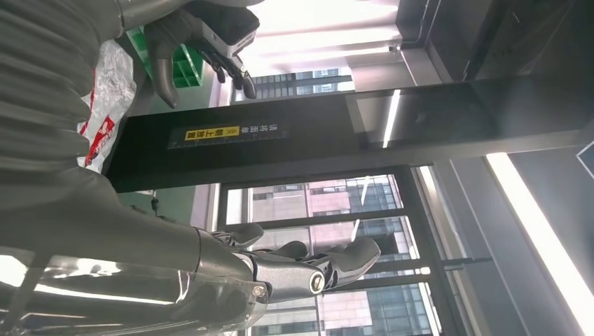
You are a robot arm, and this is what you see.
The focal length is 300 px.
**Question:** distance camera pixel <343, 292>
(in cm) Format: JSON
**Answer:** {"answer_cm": 258.2}

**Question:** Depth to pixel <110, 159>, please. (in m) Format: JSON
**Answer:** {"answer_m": 0.491}

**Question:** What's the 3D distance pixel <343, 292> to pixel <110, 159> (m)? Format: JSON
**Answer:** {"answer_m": 2.448}

